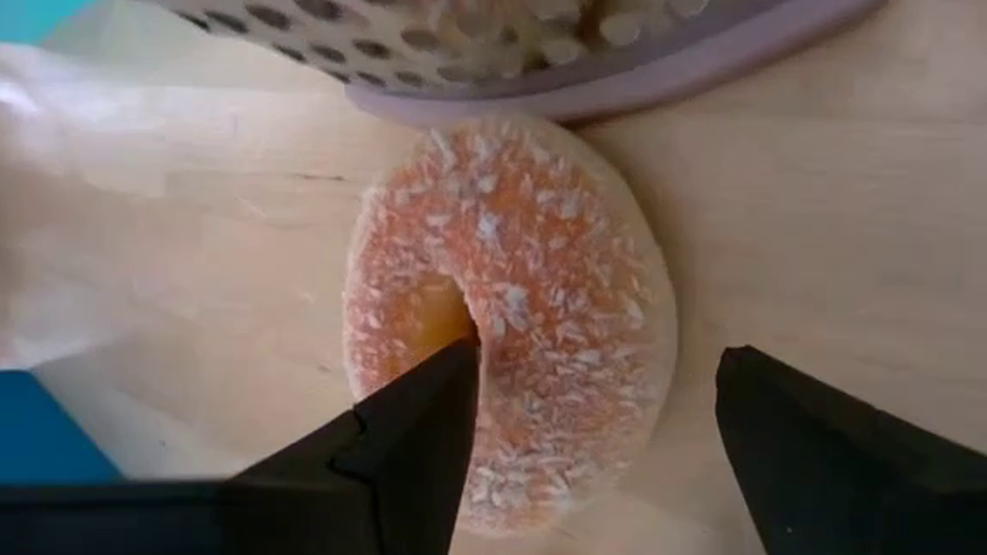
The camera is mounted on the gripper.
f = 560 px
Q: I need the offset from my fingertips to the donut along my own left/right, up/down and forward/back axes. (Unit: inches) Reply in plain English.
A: To get to the donut: 0.7 inches left, 0.2 inches up and 0.3 inches forward.
